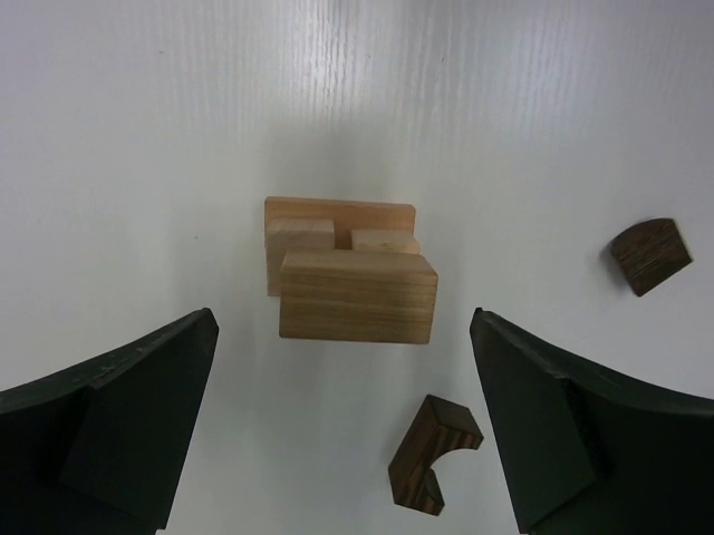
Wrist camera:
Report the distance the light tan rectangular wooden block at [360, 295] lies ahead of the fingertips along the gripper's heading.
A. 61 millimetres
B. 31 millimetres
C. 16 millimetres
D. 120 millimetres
C
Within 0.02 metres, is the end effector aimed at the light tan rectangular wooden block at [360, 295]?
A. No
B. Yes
B
